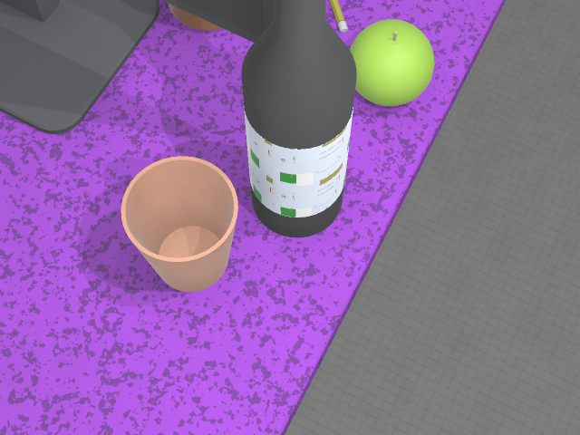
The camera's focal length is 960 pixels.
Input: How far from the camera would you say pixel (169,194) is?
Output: 0.743 m
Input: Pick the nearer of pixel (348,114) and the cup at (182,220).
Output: Pixel (348,114)
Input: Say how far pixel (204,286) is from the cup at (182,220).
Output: 0.058 m
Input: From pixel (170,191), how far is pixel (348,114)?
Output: 0.168 m
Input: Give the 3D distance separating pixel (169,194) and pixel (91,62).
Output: 0.176 m
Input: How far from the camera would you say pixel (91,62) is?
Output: 0.847 m
